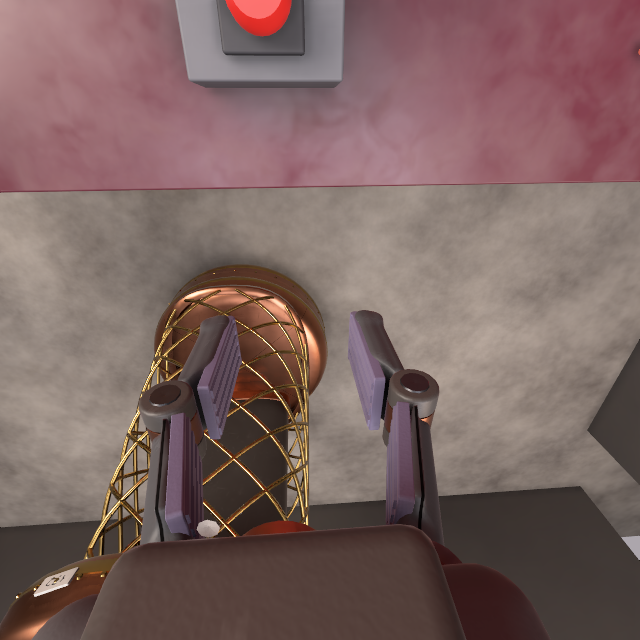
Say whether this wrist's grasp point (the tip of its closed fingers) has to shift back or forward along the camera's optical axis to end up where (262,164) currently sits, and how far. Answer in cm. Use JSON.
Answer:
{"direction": "forward", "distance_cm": 14.5}

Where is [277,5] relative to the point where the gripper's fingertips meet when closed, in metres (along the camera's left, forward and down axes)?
(0.012, 0.038, -0.177)

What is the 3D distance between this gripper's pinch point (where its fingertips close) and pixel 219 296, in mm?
856

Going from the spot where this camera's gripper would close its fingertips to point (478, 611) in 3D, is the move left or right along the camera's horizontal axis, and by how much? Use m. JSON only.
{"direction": "right", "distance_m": 0.031}

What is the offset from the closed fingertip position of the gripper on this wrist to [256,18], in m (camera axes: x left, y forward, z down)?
(0.023, 0.040, -0.172)

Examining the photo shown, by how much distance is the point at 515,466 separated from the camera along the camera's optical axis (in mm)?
1766

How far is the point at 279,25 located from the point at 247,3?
0.02 meters

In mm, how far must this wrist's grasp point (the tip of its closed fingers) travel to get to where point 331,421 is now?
1435

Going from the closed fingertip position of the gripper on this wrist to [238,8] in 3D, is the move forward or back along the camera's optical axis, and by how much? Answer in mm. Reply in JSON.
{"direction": "forward", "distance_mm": 37}

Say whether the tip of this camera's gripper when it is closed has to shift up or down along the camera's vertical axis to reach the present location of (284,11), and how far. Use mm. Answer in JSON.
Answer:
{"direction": "up", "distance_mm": 179}

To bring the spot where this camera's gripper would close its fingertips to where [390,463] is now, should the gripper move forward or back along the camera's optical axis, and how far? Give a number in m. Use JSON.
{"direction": "back", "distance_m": 0.045}

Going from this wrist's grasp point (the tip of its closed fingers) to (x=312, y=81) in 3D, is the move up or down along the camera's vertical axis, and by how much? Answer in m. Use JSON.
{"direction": "up", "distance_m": 0.170}

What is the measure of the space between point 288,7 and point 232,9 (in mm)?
30

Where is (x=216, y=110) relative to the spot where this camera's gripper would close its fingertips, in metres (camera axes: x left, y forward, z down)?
(0.070, 0.124, -0.177)

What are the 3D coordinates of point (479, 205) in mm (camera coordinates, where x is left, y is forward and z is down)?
(-505, 1055, -362)

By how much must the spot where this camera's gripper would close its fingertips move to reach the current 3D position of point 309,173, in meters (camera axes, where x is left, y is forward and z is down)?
(-0.001, 0.151, -0.140)

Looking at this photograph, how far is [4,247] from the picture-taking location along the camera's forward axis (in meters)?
1.02

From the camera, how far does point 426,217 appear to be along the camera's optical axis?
1063 millimetres

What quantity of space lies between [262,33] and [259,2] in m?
0.01

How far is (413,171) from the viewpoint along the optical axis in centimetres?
29.1
